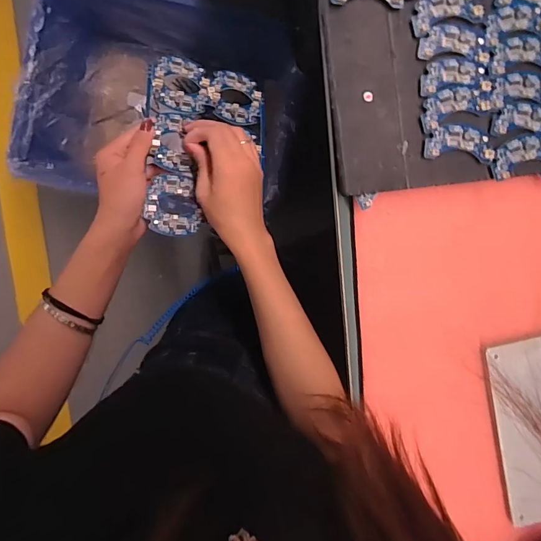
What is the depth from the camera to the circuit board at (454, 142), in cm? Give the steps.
Edge pixels: (424, 143), (494, 150)
Actual size parallel to the image plane ≈ 6.7 cm
Apparent size = √((494 - 424)² + (150 - 143)²) = 70 px
Focal length ≈ 410 px
Distance = focal length · actual size / apparent size = 410 · 6.7 / 70 = 39.2 cm
